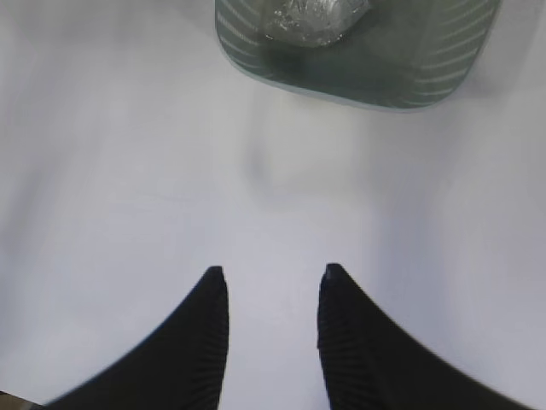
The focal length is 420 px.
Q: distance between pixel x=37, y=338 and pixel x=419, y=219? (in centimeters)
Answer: About 33.9 centimeters.
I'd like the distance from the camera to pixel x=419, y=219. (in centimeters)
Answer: About 32.5 centimeters.
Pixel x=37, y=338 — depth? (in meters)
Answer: About 0.368 meters.
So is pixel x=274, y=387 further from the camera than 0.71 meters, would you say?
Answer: No.
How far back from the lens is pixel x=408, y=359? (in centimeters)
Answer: About 7.3 centimeters.
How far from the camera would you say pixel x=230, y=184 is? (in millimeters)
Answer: About 338 millimeters.
